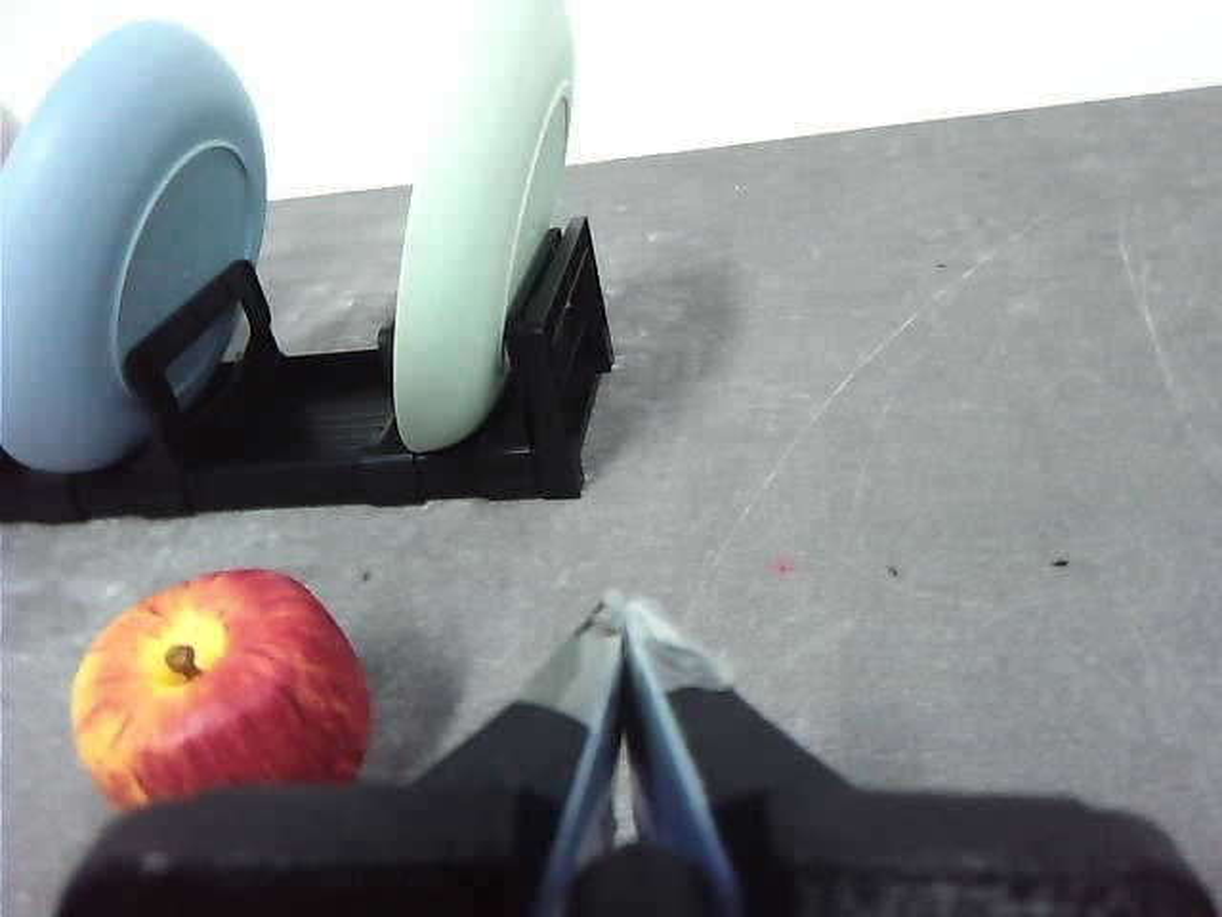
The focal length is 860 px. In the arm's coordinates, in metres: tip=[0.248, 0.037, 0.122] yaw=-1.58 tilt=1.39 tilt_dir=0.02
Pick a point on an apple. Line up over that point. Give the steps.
Apple: pixel (218, 688)
Going straight down, the gripper lands: below the image
Offset right in the image: about -0.107 m
Offset up in the image: about 0.051 m
Image right, in the arm's axes = (cos(yaw), sin(yaw)) = (cos(-1.58), sin(-1.58)) = (-0.009, -1.000)
Image up, in the arm's axes = (-sin(yaw), cos(yaw)) = (1.000, -0.009)
Move = offset right * image right + offset up * image up = -0.107 * (-0.009, -1.000) + 0.051 * (1.000, -0.009) = (0.052, 0.107) m
Goal = tip + move = (0.248, 0.037) + (0.052, 0.107) = (0.300, 0.144) m
Length of the move = sqrt(0.052^2 + 0.107^2) = 0.119 m
Lined up to begin with (within 0.02 m)? 0.119 >= 0.02, so no
